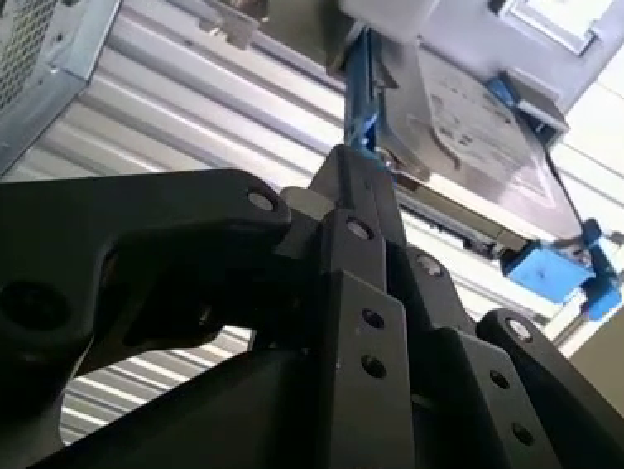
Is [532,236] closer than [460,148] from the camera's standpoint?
Yes

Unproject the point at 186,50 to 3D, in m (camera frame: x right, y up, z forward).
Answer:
(-0.070, 0.102, 0.360)

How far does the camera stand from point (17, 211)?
0.082 metres

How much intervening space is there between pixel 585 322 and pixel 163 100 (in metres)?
0.324

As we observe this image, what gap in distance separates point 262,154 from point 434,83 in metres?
0.129

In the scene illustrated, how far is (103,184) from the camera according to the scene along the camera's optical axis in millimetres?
92

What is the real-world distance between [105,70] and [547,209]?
0.827 feet

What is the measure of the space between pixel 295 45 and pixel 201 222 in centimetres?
27.4

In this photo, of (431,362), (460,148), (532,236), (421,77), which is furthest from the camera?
(421,77)

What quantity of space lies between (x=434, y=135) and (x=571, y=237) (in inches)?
2.62

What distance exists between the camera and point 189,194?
0.101 metres

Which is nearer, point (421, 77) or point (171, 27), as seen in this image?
point (421, 77)

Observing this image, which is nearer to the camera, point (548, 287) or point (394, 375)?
point (394, 375)

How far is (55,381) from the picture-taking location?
70mm

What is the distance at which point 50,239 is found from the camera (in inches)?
3.14

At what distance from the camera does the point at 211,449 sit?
70 mm

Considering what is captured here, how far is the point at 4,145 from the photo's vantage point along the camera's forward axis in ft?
0.936

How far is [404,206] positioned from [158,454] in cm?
17.6

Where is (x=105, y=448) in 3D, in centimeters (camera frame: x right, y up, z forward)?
(-2.0, -2.1, 6.5)

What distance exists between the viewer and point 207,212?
0.325 ft

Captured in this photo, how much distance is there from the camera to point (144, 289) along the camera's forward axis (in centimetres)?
9.4

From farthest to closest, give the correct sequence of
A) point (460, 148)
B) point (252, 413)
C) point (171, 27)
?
point (171, 27)
point (460, 148)
point (252, 413)

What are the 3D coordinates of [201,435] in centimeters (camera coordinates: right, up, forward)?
(-1.2, -2.1, 7.1)
